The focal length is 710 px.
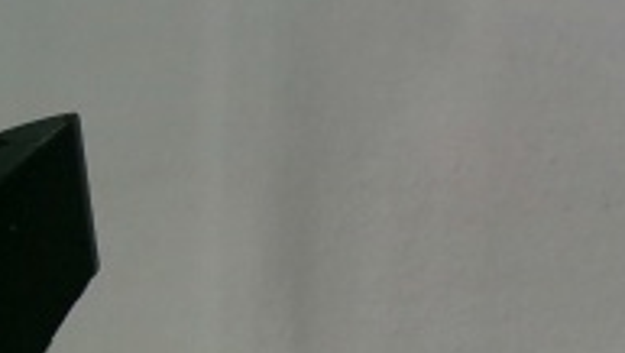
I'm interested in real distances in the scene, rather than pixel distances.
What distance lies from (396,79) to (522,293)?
0.07m

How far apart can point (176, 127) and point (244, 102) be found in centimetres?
1.9

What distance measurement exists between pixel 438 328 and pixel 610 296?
5.1cm

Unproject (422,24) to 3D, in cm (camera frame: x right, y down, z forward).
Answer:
(3.0, -4.1, 18.6)

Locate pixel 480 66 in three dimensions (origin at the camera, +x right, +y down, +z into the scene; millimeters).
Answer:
(46, -30, 189)

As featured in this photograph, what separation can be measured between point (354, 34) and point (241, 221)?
0.06 meters

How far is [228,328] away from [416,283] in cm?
5.4

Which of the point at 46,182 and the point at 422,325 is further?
the point at 422,325

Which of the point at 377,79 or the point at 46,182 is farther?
the point at 377,79

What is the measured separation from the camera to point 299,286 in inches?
7.92

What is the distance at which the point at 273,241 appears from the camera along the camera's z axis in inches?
7.81

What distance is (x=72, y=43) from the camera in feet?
0.61

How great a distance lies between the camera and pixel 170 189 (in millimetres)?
195

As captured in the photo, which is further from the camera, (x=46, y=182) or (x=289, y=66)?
(x=289, y=66)

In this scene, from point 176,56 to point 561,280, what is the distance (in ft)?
0.41

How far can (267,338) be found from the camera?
8.04 inches

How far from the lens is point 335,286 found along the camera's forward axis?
201 millimetres

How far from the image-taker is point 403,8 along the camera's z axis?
7.30 inches

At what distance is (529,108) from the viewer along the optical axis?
19.1 cm

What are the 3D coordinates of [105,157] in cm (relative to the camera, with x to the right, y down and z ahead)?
(-5.5, -0.6, 19.3)

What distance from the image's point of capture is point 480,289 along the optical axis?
0.20 metres
